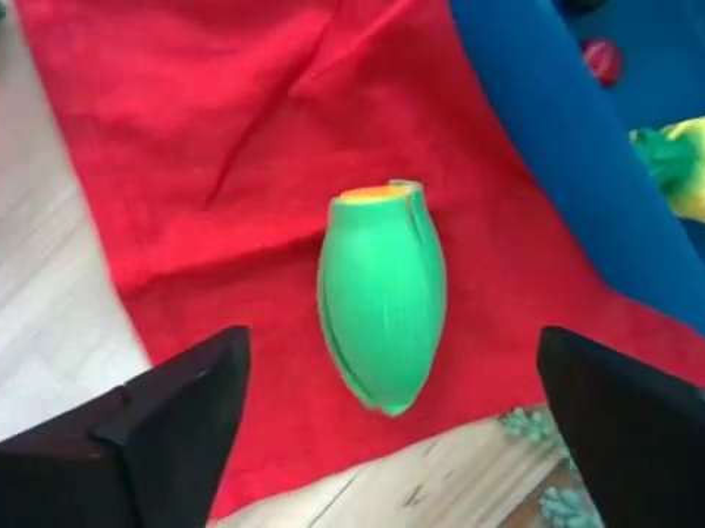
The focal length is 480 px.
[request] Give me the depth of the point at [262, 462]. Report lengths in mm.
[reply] That's 212 millimetres.
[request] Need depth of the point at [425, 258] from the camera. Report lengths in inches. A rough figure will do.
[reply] Looks like 7 inches.
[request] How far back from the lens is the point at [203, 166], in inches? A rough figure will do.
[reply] The point at [203, 166] sits about 7 inches away.
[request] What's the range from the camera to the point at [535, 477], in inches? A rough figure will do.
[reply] It's about 10 inches away.
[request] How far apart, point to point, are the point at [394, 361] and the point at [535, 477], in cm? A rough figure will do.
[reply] I'd say 14 centimetres.
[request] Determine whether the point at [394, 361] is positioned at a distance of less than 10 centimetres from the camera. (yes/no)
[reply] No.
